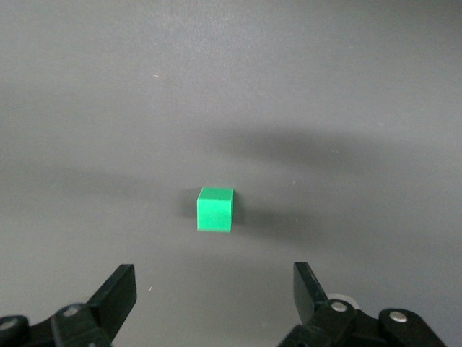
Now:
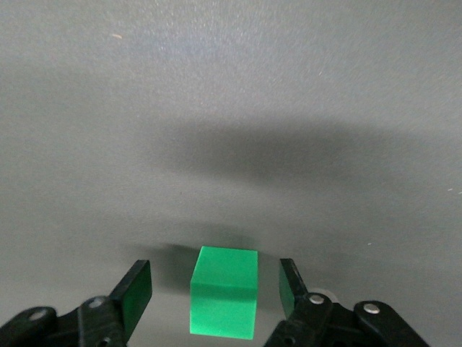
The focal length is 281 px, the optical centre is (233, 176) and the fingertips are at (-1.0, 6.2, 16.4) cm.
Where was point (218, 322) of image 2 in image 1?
[212, 221]
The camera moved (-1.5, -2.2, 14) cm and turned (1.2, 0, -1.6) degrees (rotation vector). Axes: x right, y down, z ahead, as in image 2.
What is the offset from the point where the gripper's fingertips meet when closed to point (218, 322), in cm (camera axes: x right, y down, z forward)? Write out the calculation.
In image 1: (212, 221)
Lens distortion: small
With the camera's turn undone = (212, 221) rotated by (-1.2, 0, 1.6) degrees = (211, 226)
Disparity in y = 226 − 322 = -96 px
Pixels from centre = 226 − 176 = 50 px
Depth = (focal length × move down − pixels from centre × move ahead) / disparity = (281 × (-2.2) − 50 × 14) / (-96) = (-618.2 − 700) / (-96) = -1318.2 / (-96) = 13.7 cm
Right of the camera = (x − centre x) × depth / focal length = (218 − 233) × 13.7 / 281 = -0.7 cm
Down from the camera = (y − centre y) × depth / focal length = (322 − 176) × 13.7 / 281 = 7.1 cm
Offset = (right, down, depth) − fingertips = (-0.7, 7.1, 13.7) − (-1.0, 6.2, 16.4) = (0.3, 0.9, -2.7) cm
Between the fingers? maybe
